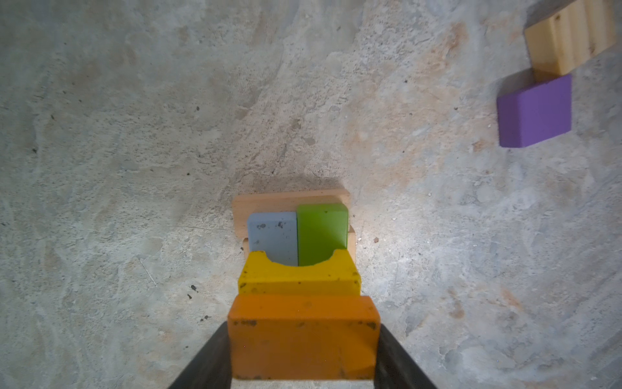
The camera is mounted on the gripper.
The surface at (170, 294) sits 17 cm from the camera.
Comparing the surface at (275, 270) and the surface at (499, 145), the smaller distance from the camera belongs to the surface at (275, 270).
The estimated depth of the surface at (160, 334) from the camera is 18 cm.
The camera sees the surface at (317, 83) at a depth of 13 cm.
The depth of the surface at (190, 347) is 18 cm.
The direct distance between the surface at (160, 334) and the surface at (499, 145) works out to 28 cm.
